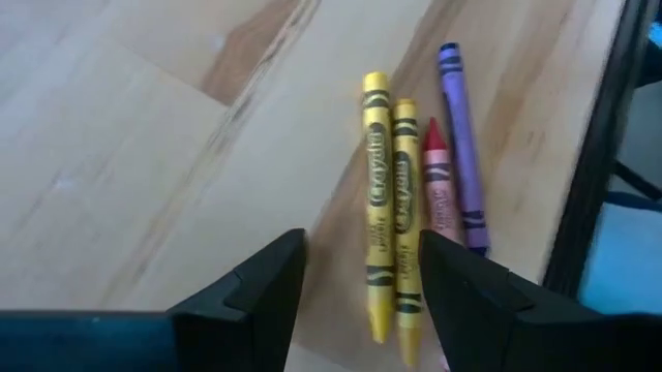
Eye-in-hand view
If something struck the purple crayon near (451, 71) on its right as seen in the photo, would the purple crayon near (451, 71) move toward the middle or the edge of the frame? the middle
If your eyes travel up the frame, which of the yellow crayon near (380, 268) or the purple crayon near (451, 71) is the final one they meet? the purple crayon
